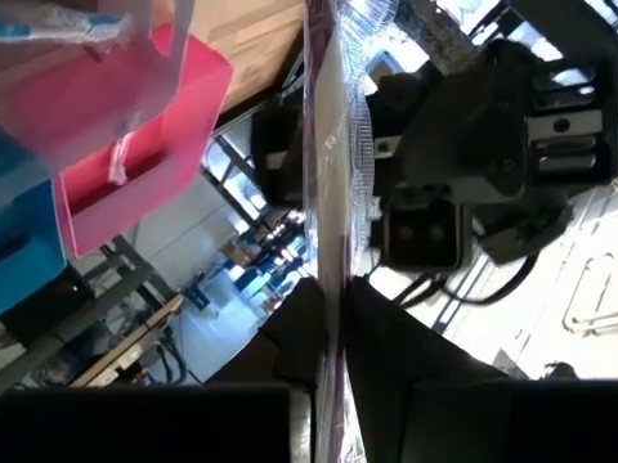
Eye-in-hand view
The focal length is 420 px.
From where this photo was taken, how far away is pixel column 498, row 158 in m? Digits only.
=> 0.187
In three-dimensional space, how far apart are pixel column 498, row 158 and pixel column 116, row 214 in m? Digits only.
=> 0.485
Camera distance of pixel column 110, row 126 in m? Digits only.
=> 0.304
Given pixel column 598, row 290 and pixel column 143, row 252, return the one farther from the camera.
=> pixel column 143, row 252
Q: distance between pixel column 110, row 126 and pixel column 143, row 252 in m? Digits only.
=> 4.112
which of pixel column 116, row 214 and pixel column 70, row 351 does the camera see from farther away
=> pixel column 70, row 351
